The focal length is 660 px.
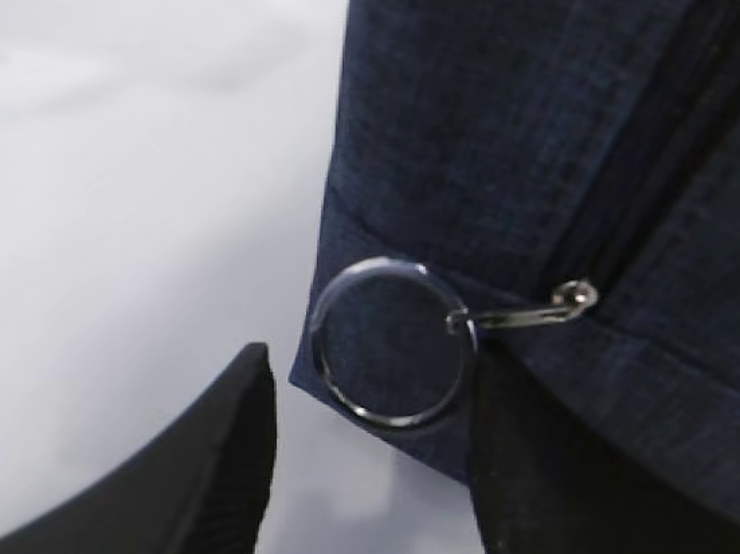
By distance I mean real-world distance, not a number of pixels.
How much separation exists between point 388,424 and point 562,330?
1.92 inches

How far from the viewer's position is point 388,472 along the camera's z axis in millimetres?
200

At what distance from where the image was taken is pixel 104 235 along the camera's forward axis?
0.901ft

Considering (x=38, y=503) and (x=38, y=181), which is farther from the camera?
(x=38, y=181)

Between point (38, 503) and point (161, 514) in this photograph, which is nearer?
point (161, 514)

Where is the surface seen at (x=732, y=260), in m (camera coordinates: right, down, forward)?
(0.051, -0.002, 0.094)

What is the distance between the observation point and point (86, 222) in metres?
0.280

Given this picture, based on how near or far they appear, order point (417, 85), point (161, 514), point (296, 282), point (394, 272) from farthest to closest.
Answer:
point (296, 282) → point (394, 272) → point (417, 85) → point (161, 514)

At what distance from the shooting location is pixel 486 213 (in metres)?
0.106

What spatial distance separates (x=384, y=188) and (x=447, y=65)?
2.6 cm

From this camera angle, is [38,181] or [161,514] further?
[38,181]

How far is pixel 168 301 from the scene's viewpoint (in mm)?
249

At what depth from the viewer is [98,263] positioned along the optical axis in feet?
0.866

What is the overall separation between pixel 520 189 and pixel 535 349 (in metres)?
0.033

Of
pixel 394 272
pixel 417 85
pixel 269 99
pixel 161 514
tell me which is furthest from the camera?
pixel 269 99

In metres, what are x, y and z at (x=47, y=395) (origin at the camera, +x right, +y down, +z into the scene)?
(-0.108, 0.040, 0.226)

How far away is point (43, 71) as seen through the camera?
363mm

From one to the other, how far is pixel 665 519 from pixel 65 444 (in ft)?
0.640

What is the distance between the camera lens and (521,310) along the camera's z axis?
11.4 centimetres

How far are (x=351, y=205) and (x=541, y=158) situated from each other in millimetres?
38

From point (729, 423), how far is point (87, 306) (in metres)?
0.216

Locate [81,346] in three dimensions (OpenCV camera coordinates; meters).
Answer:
(-0.103, 0.025, 0.238)

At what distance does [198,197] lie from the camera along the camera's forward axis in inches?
11.25
